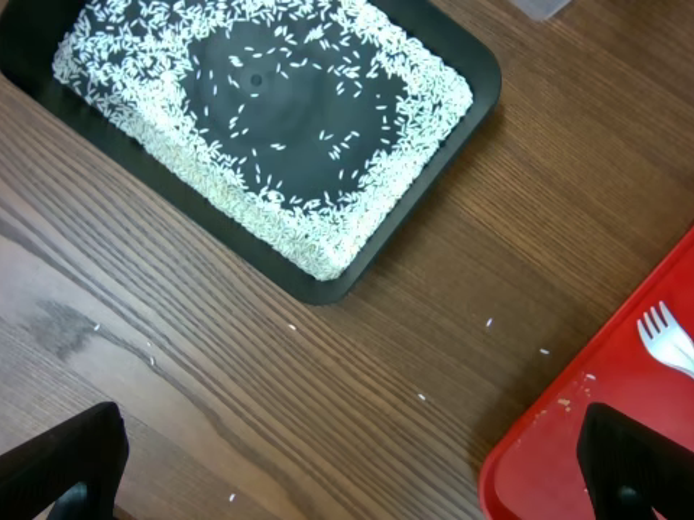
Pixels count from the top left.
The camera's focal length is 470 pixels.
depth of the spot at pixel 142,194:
33.5 cm
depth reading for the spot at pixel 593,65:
29.8 cm
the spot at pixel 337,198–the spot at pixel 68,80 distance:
20.2 cm
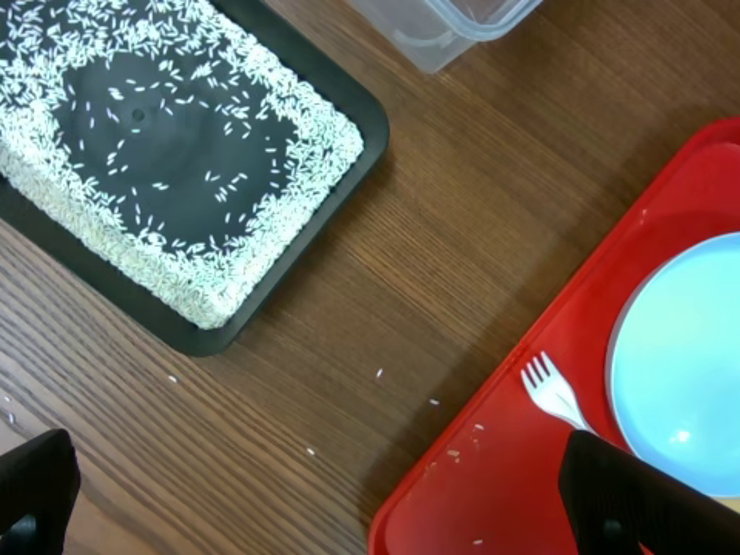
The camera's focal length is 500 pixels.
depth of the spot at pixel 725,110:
36.8 cm
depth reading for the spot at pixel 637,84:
35.6 cm
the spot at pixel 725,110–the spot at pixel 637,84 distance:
6.7 cm
